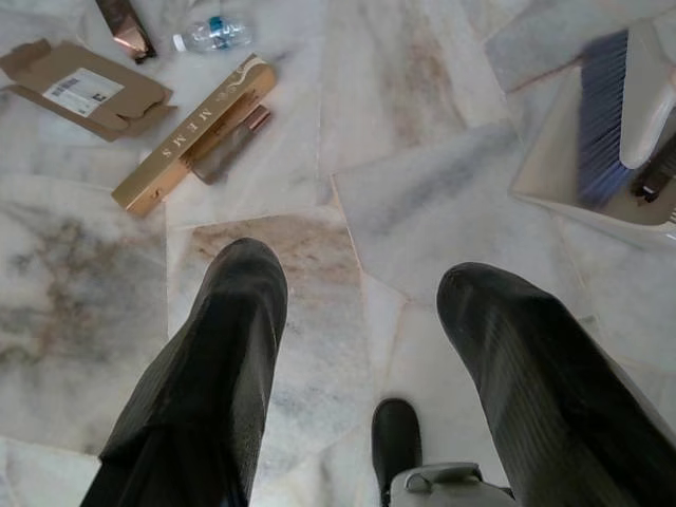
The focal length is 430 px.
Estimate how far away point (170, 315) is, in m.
0.738
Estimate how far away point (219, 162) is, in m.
0.752
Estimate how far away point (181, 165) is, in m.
0.754
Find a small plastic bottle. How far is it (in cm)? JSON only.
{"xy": [224, 32], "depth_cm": 79.3}
